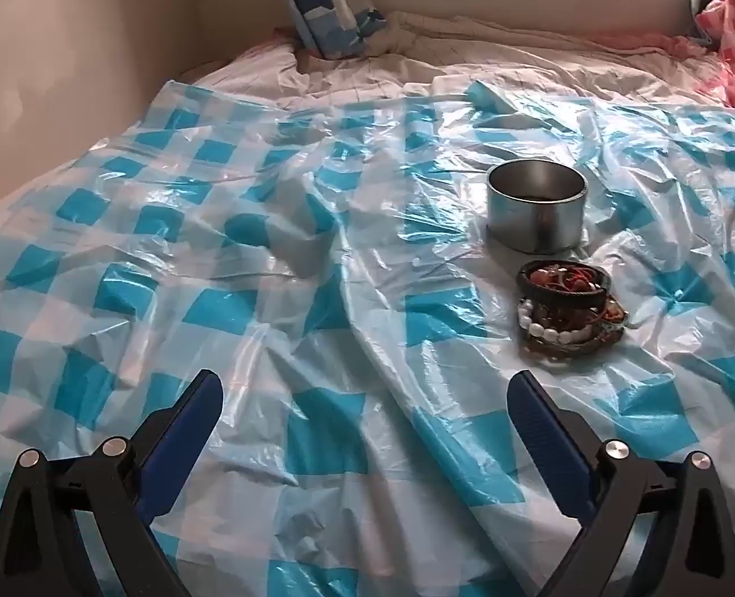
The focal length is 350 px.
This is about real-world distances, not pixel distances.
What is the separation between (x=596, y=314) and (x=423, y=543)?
0.572ft

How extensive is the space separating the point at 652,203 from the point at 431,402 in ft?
1.058

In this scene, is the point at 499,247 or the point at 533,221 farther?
the point at 499,247

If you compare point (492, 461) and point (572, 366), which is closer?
point (492, 461)

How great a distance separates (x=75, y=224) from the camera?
0.937 ft

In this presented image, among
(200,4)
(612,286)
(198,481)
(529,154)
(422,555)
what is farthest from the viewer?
(200,4)

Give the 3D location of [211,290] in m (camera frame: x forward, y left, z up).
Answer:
(0.308, 0.146, 0.006)

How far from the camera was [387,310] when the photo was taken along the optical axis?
0.256 metres

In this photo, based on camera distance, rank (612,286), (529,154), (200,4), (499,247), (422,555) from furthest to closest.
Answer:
(200,4)
(529,154)
(499,247)
(612,286)
(422,555)

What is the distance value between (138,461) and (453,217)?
31.8 centimetres

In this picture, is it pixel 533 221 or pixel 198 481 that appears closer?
pixel 198 481

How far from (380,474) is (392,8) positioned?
1.214 meters

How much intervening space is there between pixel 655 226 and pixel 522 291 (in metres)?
0.187

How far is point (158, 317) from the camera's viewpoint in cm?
27.7

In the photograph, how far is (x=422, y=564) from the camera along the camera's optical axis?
0.131m

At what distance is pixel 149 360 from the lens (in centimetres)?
24.3

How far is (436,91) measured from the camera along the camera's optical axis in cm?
59.4

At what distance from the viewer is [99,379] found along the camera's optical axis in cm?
22.1

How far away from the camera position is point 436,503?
150 millimetres

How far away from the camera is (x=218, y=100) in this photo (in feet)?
1.831

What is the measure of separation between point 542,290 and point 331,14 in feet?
3.138

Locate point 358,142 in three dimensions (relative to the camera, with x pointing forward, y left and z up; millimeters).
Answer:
(505, 13, 238)

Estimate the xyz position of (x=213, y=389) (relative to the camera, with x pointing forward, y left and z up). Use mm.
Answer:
(103, 49, -30)
